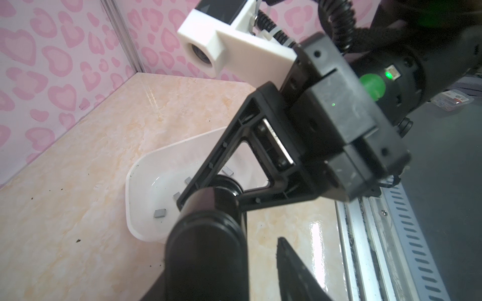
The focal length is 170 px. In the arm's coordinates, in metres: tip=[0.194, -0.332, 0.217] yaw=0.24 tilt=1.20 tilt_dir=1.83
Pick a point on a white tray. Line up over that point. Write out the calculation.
White tray: pixel (159, 171)
Spot straight below the gripper: (240, 288)
Gap right in the picture ≈ -0.165 m
Gap up in the picture ≈ 0.187 m
Picture right, in the arm's axes = (cos(yaw), sin(yaw)) = (cos(0.24), sin(0.24)) = (0.971, 0.238)
Picture up, in the arm's axes = (-sin(yaw), cos(yaw)) = (-0.238, 0.971)
Move = gap right · picture right + gap up · picture up = -0.165 · (0.971, 0.238) + 0.187 · (-0.238, 0.971) = (-0.205, 0.142) m
Target = tip + move = (0.194, -0.332) + (-0.205, 0.142) = (-0.011, -0.190) m
Length of the move = √((-0.205)² + 0.142²) = 0.249 m
Lined up already (within 0.02 m)? 0.249 ≥ 0.02, so no
